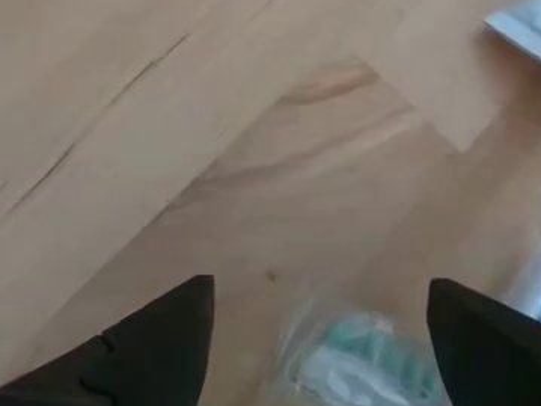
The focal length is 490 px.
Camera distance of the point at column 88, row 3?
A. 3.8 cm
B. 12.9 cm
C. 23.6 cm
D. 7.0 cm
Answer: B
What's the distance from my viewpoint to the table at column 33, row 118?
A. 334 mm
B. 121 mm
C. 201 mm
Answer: B
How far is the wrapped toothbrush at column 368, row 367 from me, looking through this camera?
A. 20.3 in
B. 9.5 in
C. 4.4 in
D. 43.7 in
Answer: C
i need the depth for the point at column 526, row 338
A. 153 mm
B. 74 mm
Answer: B
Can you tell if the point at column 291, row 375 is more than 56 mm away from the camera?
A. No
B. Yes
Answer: B
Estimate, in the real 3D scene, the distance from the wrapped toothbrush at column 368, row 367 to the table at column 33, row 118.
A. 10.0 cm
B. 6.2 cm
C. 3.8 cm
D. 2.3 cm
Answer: A
